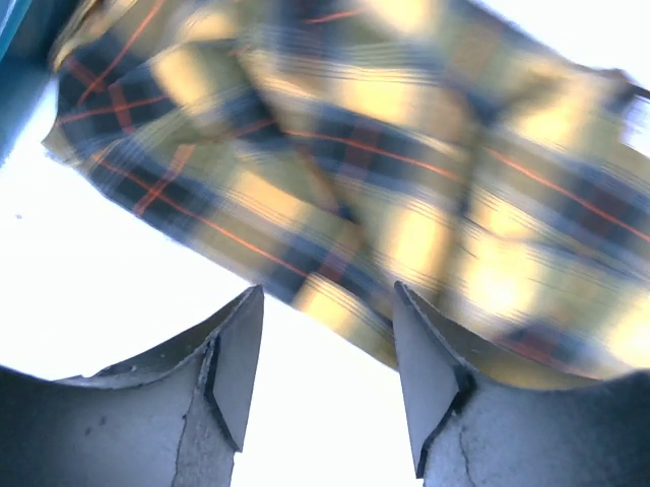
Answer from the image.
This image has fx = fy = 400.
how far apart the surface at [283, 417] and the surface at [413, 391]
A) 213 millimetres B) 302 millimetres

A)

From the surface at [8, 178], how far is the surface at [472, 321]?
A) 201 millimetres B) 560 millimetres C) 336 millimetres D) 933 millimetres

C)

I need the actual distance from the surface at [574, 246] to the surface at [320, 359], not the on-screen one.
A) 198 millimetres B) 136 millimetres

A)

